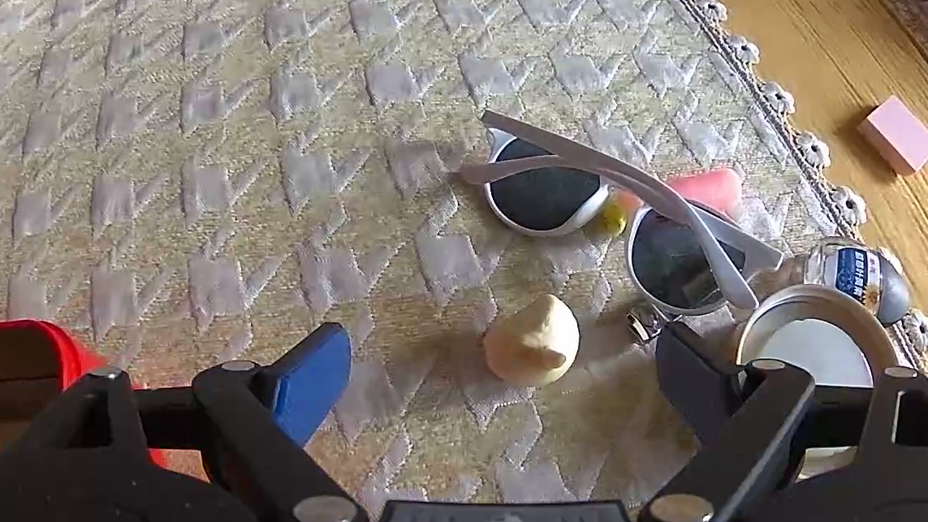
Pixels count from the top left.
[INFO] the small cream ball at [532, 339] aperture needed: 31 millimeters
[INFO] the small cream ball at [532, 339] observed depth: 179 millimeters
